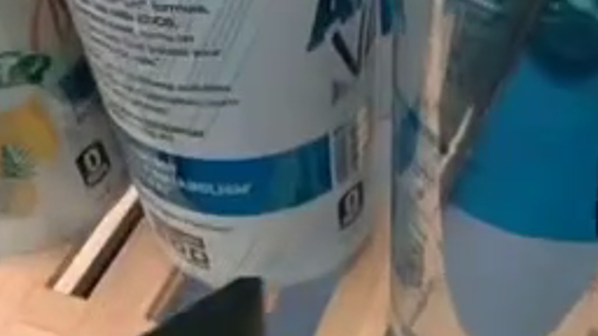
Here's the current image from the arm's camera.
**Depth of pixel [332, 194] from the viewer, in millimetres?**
158 mm.

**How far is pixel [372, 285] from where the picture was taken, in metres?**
0.179 m.

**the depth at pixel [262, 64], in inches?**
5.0 in.

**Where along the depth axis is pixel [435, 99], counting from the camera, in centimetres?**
10.7 cm.

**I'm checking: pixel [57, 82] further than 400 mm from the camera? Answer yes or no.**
No.

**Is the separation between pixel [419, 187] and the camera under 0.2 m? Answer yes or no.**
Yes.

